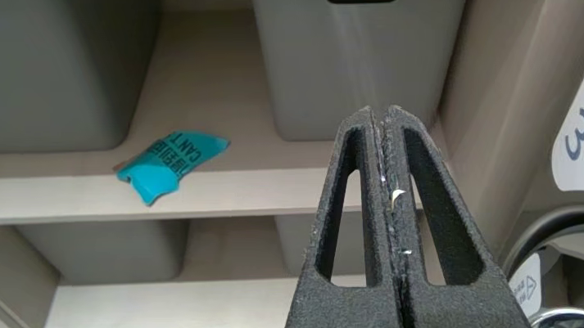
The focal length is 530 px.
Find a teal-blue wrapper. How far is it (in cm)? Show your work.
Location: (154, 172)
Opposite edges: (134, 188), (207, 135)
Apparent span = √((207 - 134)² + (188 - 135)²) = 90 px
Actual span ≈ 12.3 cm
Depth = focal length × actual span / apparent span = 530 × 12.3 / 90 = 72.4 cm
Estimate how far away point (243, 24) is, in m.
0.95
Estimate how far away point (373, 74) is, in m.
0.68
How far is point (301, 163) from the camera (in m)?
0.75
